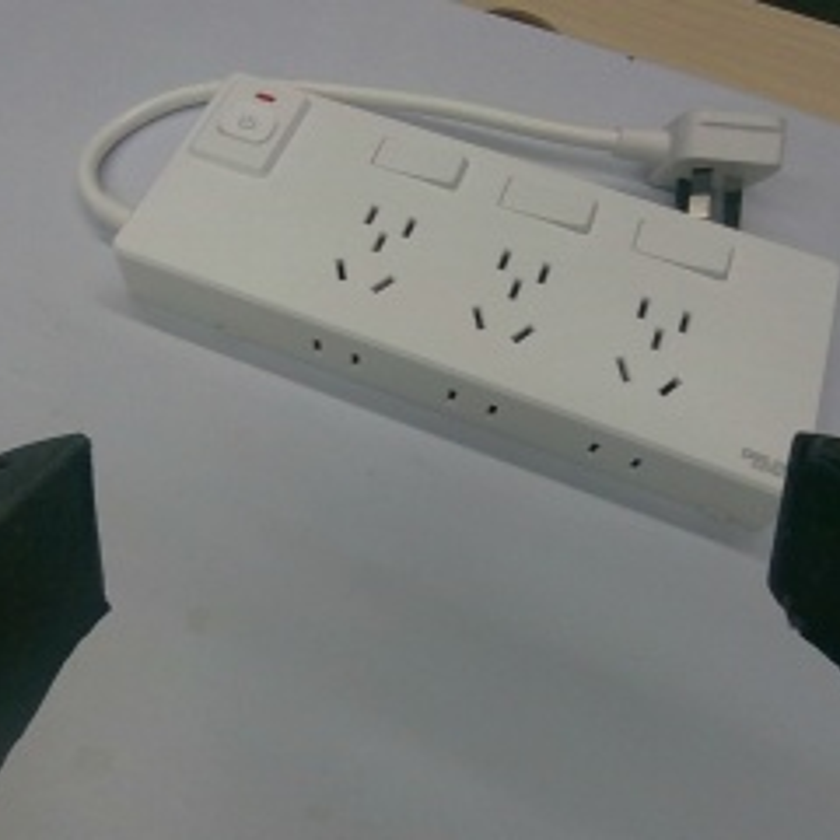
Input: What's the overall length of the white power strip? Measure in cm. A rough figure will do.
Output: 21 centimeters.
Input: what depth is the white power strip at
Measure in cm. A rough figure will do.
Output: 23 centimeters.
